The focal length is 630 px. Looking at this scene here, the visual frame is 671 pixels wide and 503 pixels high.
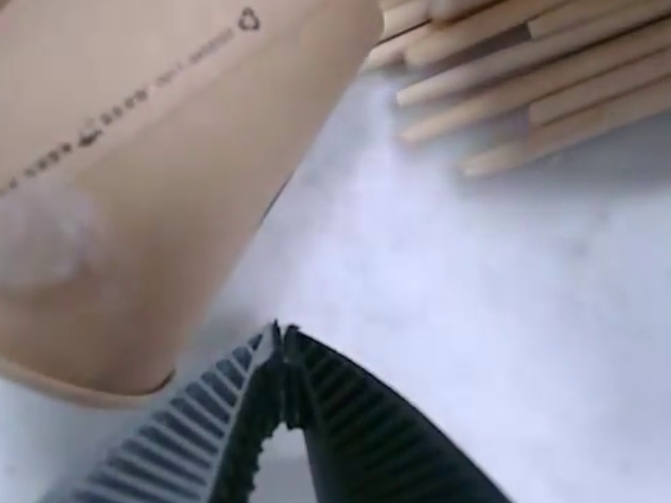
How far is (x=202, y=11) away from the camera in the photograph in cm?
9.9

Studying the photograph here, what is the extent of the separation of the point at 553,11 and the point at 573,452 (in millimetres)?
90

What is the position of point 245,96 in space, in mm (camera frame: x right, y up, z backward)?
(-15, 26, -104)

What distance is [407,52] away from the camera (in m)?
0.14

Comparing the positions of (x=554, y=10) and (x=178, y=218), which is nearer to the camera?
(x=178, y=218)

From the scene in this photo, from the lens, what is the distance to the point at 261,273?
0.497ft

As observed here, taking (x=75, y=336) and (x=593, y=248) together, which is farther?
(x=593, y=248)

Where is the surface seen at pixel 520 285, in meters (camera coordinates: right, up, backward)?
(0.039, -0.007, -0.134)

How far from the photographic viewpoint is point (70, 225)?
0.10m

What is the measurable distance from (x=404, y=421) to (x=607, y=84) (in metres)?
0.08

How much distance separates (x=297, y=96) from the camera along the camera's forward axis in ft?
0.36

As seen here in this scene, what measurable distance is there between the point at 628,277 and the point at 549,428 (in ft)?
0.11

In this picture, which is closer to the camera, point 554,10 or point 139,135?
point 139,135

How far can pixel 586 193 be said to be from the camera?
132mm

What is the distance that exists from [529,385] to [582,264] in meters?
0.03

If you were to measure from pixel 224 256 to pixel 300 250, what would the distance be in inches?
1.34

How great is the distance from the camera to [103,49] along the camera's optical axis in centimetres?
9.6

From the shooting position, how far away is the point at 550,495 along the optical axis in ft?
0.43

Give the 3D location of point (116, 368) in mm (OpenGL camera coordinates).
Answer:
(-39, -21, -110)

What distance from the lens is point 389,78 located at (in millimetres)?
144

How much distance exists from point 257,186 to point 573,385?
0.08 m
